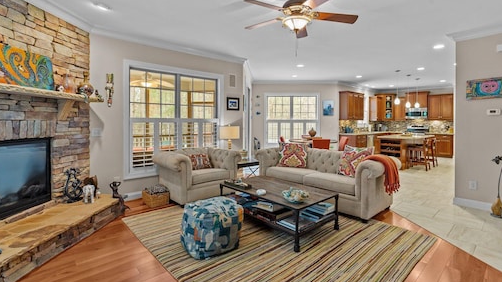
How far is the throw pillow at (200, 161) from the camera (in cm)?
437.5
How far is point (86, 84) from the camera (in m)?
3.371
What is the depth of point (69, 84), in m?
3.238
